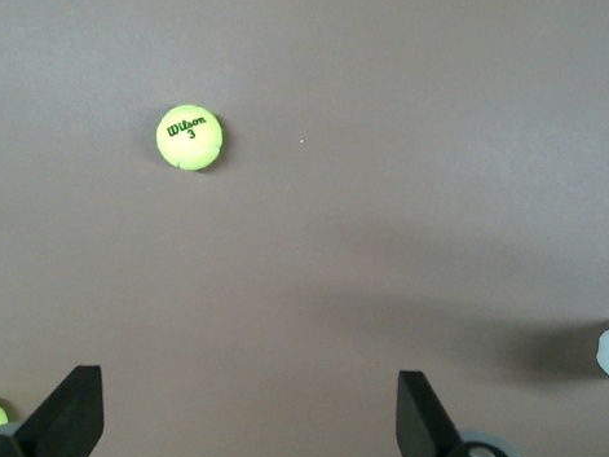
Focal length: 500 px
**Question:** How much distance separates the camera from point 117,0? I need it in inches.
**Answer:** 21.1 inches

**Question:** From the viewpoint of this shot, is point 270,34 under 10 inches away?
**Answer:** no

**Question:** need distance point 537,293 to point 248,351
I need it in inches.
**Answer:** 13.9 inches

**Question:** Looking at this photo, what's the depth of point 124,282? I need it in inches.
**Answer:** 22.9 inches

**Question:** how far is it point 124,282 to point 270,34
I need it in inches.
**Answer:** 13.1 inches

